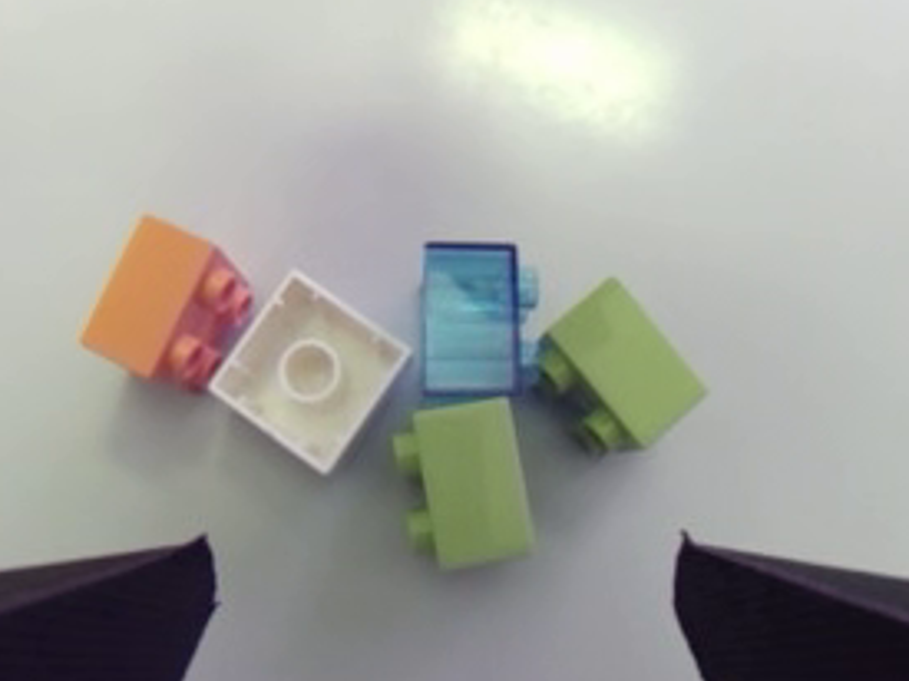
**Should I tell a person facing the camera to turn to their left from the orange brick at (176, 302) to find the translucent blue duplo brick at (477, 285)?**
yes

**To drag the green brick at (616, 371) away from the translucent blue duplo brick at (477, 285), should I pull it leftward in the picture?**
no

**Suppose the green brick at (616, 371) is pushed on its right side, camera view. Does it slide toward the orange brick at (176, 302)?**
yes

